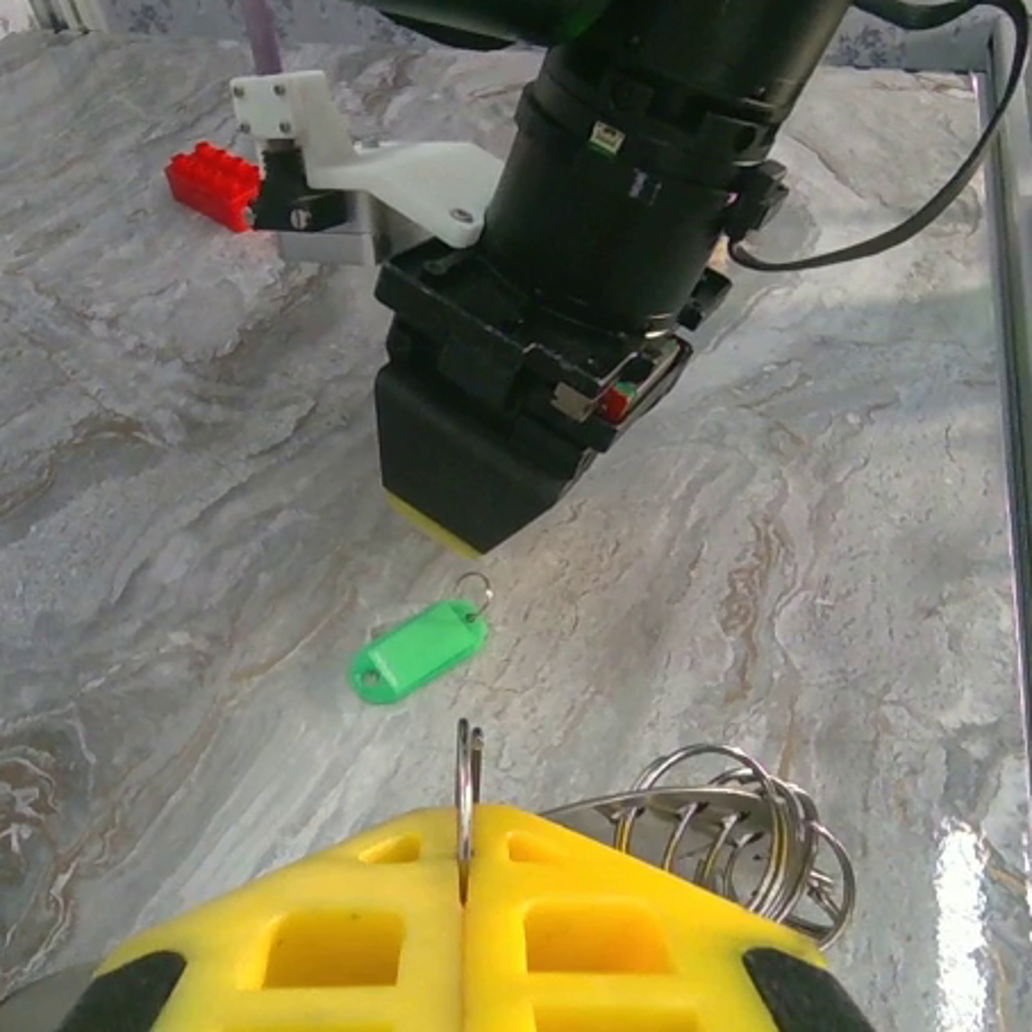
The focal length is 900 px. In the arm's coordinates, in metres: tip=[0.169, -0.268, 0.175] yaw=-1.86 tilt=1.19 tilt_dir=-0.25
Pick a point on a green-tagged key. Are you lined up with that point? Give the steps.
Green-tagged key: at (426, 646)
Where the gripper would land if lowered vertically: below the image
Offset right in the image ≈ -0.025 m
Offset up in the image ≈ 0.131 m
Image right, in the arm's axes = (cos(yaw), sin(yaw)) = (cos(-1.86), sin(-1.86)) = (-0.285, -0.958)
Image up, in the arm's axes = (-sin(yaw), cos(yaw)) = (0.958, -0.285)
Move = offset right * image right + offset up * image up = -0.025 * (-0.285, -0.958) + 0.131 * (0.958, -0.285) = (0.133, -0.013) m
Goal = tip + move = (0.169, -0.268) + (0.133, -0.013) = (0.302, -0.281) m
Length of the move = sqrt(0.133^2 + (-0.013)^2) = 0.134 m
Lined up (within 0.02 m)? 0.134 >= 0.02, so no
